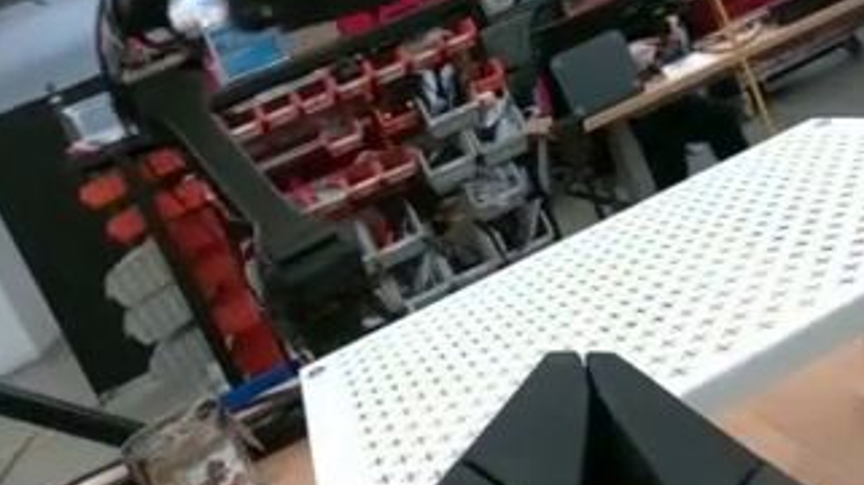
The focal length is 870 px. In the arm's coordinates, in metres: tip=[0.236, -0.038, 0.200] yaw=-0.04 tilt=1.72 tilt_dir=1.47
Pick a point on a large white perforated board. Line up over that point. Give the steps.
Large white perforated board: pixel (784, 260)
Going straight down, the gripper lands: below the picture
Offset right in the picture ~ 0.077 m
Offset up in the picture ~ 0.211 m
Picture right, in the arm's axes = (cos(yaw), sin(yaw)) = (cos(-0.04), sin(-0.04)) = (0.999, -0.040)
Picture up, in the arm's axes = (-sin(yaw), cos(yaw)) = (0.040, 0.999)
Move = offset right * picture right + offset up * picture up = 0.077 * (0.999, -0.040) + 0.211 * (0.040, 0.999) = (0.085, 0.208) m
New position = tip + move = (0.236, -0.038) + (0.085, 0.208) = (0.321, 0.170) m
Length of the move = sqrt(0.085**2 + 0.208**2) = 0.225 m
Lined up to begin with (within 0.02 m)? 0.225 >= 0.02, so no
